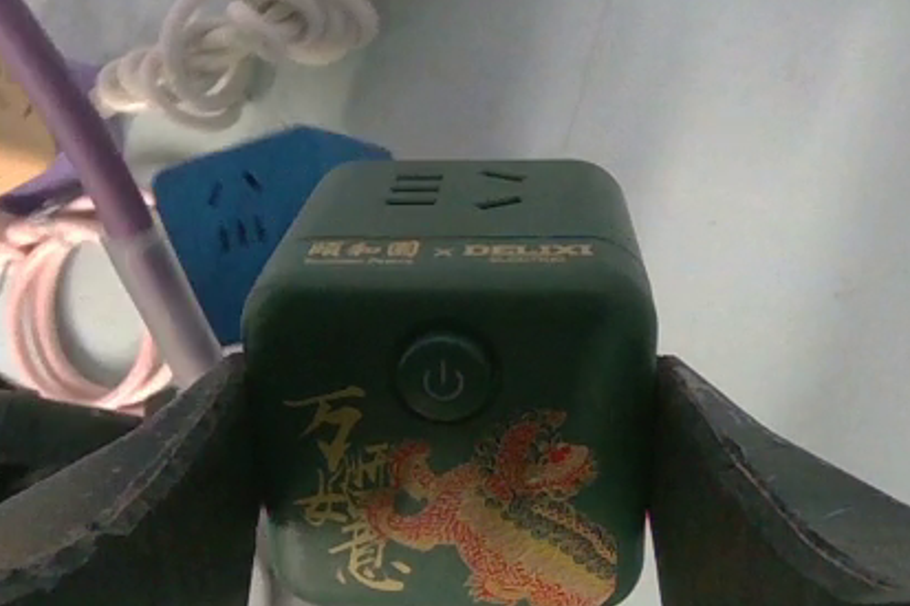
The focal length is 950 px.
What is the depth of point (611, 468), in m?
0.13
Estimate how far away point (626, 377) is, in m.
0.12
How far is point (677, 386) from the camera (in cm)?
12.3
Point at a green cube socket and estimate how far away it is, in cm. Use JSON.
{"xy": [448, 311], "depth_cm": 12.4}
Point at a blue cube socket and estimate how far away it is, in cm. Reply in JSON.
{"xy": [234, 192], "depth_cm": 28.0}
